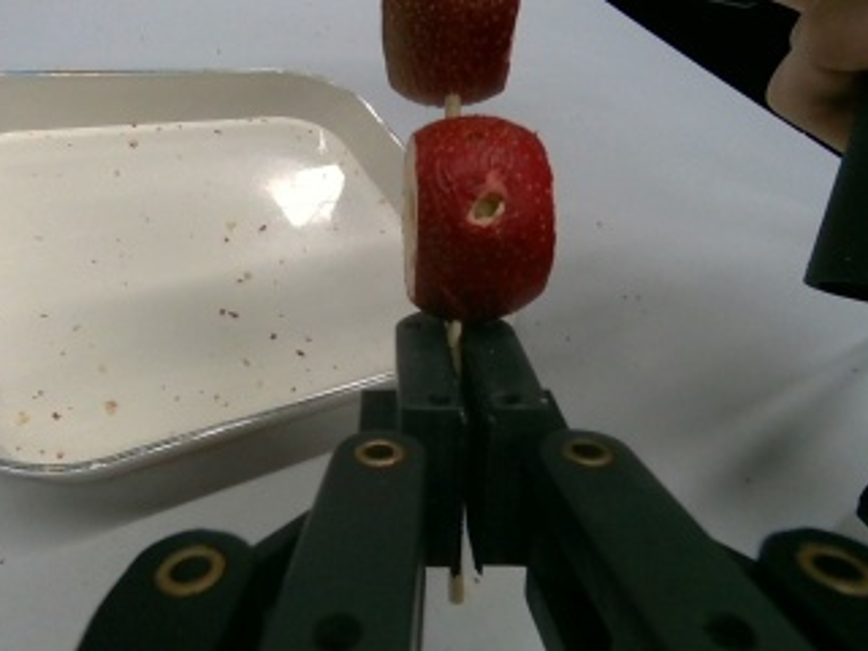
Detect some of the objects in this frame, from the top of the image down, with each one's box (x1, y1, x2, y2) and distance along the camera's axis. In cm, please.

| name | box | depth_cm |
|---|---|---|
| red fruit piece | [382, 0, 521, 106] | 10.8 |
| red fruit piece | [404, 117, 556, 323] | 9.8 |

